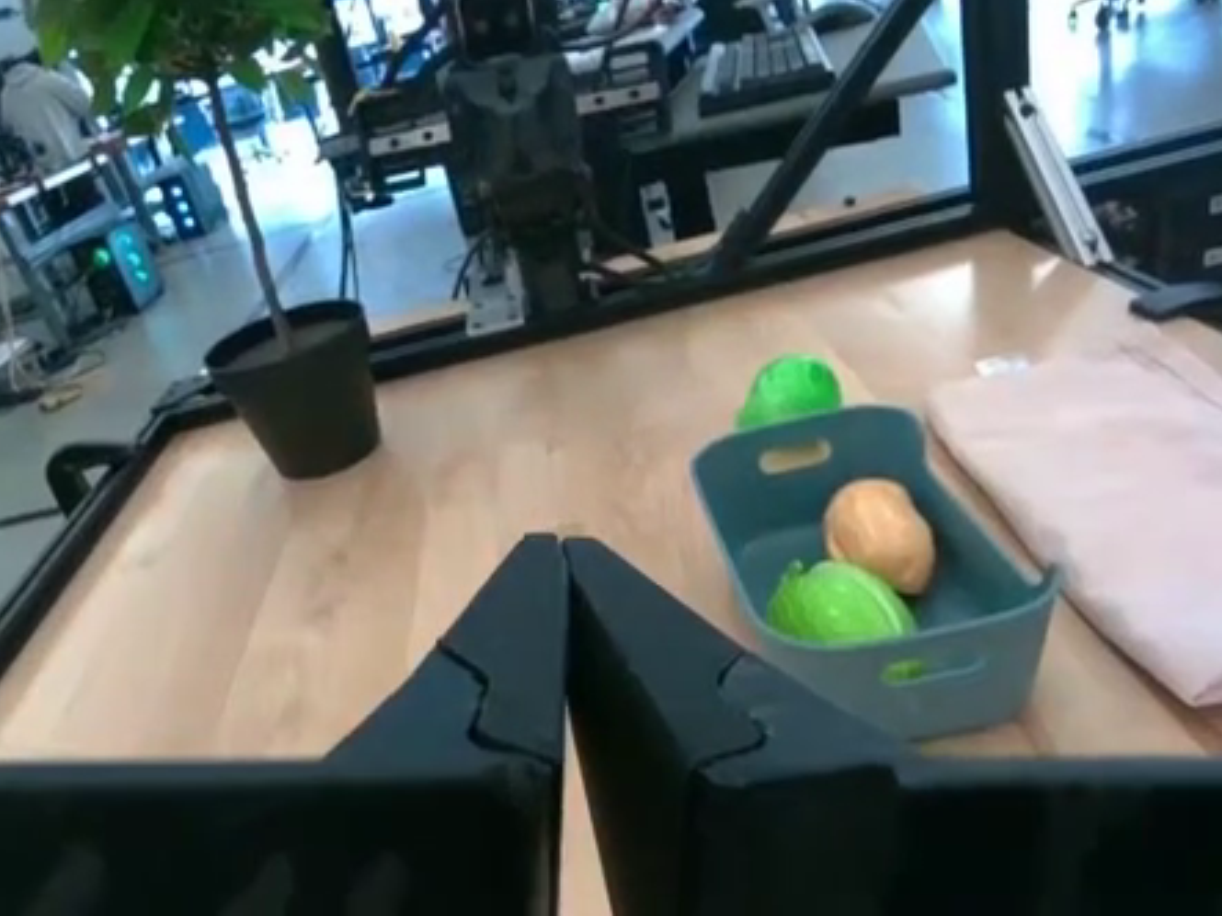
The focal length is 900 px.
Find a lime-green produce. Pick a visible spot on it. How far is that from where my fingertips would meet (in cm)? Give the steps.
Where the fingertips would meet: pixel (570, 584), depth ≈ 11.0 cm
Lime-green produce: pixel (831, 608), depth ≈ 33.5 cm
Ahead = object depth − fingertip depth = 33.5 − 11.0 = 22.5 cm
Right of the fingertips ≈ 11.9 cm
Down from the fingertips ≈ 4.9 cm
Straight-line distance = √(ahead² + right² + down²) = √(22.5² + 11.9² + 4.9²) = 25.9 cm
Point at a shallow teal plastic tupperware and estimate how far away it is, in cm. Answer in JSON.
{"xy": [936, 682], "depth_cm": 30.8}
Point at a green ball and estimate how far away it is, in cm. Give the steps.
Location: (795, 390)
Opposite edges: (748, 397), (834, 377)
Apparent span = √((834 − 748)² + (397 − 377)²) = 88 px
True span ≈ 4.8 cm
Distance from the camera = focal length × true span / apparent span = 900 × 4.8 / 88 = 49.1 cm
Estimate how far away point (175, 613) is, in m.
0.534
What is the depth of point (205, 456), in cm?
74.3
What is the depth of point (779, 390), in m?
0.496
